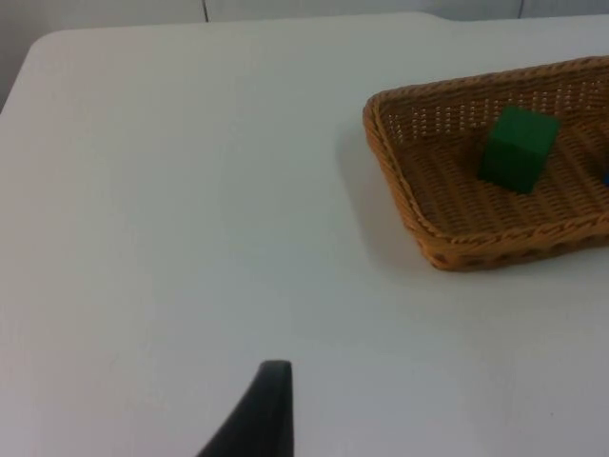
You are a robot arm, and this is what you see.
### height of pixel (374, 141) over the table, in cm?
6.5

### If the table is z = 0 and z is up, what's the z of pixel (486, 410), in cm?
0.0

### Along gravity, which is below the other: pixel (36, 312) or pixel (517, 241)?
pixel (36, 312)

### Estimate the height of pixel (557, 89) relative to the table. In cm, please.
4.7

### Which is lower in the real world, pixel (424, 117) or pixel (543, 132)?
pixel (424, 117)

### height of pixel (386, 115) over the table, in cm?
5.3

